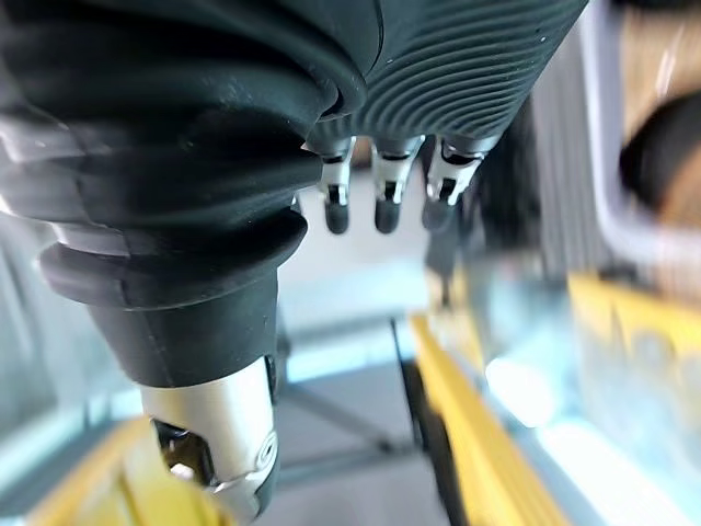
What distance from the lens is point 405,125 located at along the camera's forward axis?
8.0 cm

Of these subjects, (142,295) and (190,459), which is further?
(190,459)

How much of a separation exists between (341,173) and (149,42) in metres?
0.144

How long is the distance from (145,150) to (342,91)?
3.1 centimetres

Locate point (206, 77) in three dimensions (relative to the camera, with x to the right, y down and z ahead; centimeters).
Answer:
(-1.6, -2.3, 3.8)

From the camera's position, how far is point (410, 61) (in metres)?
0.061

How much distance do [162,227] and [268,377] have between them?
0.138 feet

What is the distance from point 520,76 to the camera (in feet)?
0.227

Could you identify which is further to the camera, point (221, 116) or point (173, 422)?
point (173, 422)

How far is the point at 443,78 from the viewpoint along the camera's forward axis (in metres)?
0.066

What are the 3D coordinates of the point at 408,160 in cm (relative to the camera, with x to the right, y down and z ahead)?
(3.1, -5.4, 15.5)

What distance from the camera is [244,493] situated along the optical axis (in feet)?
0.261

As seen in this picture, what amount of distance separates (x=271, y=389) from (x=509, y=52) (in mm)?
85

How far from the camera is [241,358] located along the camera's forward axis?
65 millimetres

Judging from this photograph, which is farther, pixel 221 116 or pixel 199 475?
pixel 199 475

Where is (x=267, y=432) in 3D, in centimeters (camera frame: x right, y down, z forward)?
(-1.8, 3.7, 7.7)

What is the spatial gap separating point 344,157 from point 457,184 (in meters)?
0.056

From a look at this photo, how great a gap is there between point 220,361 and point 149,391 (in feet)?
0.053

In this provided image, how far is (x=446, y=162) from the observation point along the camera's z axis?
14.2 cm

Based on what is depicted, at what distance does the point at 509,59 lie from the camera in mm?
63

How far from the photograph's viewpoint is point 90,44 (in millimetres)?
34
